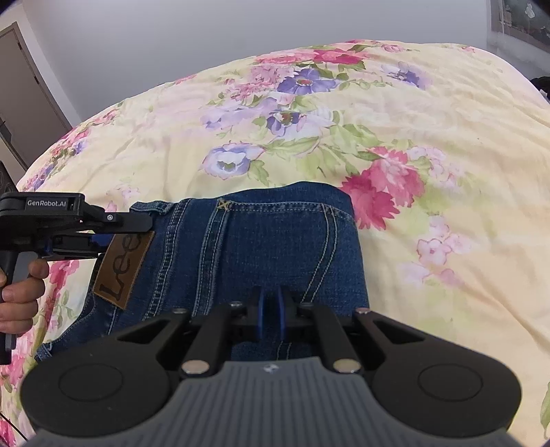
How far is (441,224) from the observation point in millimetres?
186

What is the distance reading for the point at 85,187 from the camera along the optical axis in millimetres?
383

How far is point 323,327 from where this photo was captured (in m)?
0.077

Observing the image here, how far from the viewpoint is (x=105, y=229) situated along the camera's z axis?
0.582 ft

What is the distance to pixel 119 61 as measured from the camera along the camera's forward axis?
155.7 centimetres

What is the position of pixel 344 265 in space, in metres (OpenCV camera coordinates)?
(0.042, 0.020, 0.145)

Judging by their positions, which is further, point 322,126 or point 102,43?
point 102,43

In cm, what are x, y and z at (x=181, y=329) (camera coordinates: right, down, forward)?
(-3.0, 3.2, 7.7)

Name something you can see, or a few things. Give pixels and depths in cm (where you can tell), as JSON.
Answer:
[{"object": "floral bed", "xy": [447, 144], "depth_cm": 21.9}, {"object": "pants", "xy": [261, 241]}, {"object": "pale yellow floral bedspread", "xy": [464, 155], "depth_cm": 20.6}]

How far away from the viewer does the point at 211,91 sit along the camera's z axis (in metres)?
0.476

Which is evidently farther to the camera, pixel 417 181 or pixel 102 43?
pixel 102 43

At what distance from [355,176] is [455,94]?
27.1cm

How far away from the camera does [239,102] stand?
1.296 feet

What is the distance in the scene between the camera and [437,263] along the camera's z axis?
16.9 cm

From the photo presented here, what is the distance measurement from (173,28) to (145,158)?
1.703 metres

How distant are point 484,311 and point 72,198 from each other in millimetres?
303

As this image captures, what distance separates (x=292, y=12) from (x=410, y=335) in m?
1.725

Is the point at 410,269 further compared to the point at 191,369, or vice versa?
the point at 410,269
